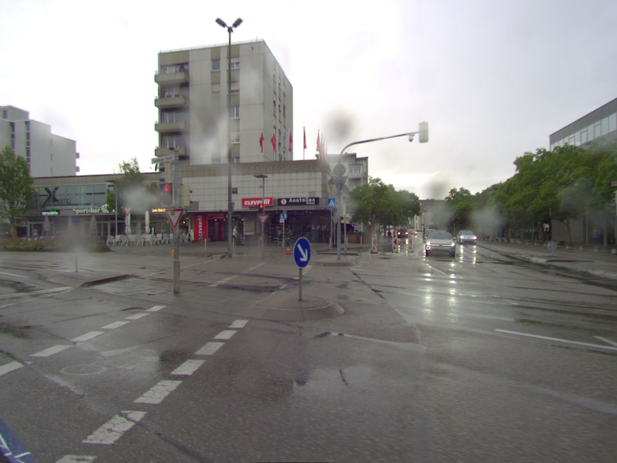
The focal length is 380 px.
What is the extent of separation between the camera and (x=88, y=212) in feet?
143

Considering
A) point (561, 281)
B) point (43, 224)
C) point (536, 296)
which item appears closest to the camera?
point (536, 296)

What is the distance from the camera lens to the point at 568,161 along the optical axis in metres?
42.7

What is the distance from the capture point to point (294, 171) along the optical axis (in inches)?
1446

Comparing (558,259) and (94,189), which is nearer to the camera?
(558,259)

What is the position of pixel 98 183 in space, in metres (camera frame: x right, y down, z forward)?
(-24.79, -5.50, 44.60)

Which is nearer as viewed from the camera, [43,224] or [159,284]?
[159,284]

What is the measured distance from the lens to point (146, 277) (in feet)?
44.0

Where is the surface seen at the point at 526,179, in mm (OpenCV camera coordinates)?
(27684, -6405, 50054)

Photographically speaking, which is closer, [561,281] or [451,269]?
[561,281]

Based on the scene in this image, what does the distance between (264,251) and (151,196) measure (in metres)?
19.0

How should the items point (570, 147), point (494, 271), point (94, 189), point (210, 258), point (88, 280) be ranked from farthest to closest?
point (570, 147) → point (94, 189) → point (210, 258) → point (494, 271) → point (88, 280)

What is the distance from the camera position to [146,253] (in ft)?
90.9

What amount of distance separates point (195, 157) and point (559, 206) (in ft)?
145

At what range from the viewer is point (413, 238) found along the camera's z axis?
26820mm

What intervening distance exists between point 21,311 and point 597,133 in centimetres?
6152

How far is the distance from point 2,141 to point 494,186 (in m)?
83.7

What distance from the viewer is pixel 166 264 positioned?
18326 mm

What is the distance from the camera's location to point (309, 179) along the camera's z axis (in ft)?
120

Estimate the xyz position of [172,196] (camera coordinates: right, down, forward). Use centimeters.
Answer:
(-1506, -372, 4186)

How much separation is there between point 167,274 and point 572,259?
67.7 feet

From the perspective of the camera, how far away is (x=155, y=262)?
19743 mm

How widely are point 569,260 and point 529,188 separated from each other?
104 ft
